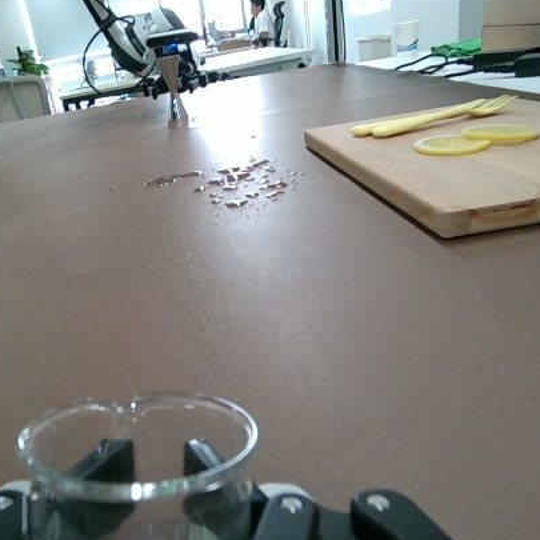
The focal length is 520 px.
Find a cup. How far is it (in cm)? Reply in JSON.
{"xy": [139, 504], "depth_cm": 10.6}
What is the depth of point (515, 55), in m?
0.930
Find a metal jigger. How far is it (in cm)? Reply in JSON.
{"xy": [170, 64], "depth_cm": 95.5}
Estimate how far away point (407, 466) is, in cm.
16.2
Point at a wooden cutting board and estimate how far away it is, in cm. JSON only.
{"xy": [495, 188], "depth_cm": 32.6}
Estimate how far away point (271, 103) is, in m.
0.977
